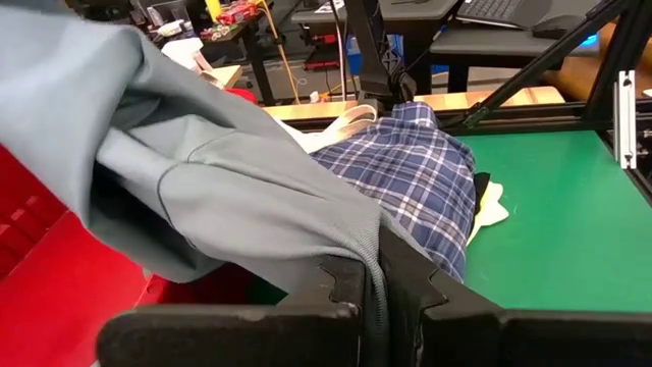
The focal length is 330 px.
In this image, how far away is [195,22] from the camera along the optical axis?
194.1 cm

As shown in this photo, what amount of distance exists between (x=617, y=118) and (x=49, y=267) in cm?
93.7

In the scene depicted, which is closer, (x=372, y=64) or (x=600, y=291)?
(x=600, y=291)

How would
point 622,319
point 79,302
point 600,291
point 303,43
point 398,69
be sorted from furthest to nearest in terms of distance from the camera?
point 303,43
point 398,69
point 79,302
point 600,291
point 622,319

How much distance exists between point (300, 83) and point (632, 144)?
2498mm

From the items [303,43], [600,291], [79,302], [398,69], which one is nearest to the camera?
[600,291]

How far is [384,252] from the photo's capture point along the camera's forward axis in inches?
3.38

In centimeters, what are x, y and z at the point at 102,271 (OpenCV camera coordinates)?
(-34.9, 13.0, 50.3)

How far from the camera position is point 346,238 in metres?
0.09

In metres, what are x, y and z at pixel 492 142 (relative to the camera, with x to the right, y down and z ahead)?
(0.302, -0.083, 0.607)

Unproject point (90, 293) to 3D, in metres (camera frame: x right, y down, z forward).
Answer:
(-0.350, 0.155, 0.478)

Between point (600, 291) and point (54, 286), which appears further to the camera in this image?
point (54, 286)

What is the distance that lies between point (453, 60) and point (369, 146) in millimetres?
530

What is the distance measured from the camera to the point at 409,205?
364 mm

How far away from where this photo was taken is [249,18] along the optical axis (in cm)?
197.1

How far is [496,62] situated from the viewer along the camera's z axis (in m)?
0.81

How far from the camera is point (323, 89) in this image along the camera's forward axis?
2.61 m

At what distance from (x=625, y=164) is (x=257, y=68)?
6.925ft

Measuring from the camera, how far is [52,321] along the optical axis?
45.4 cm

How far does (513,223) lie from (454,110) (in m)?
0.31

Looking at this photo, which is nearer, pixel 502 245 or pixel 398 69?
pixel 502 245

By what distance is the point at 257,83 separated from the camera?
7.615 ft

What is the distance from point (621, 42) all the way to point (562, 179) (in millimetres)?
220
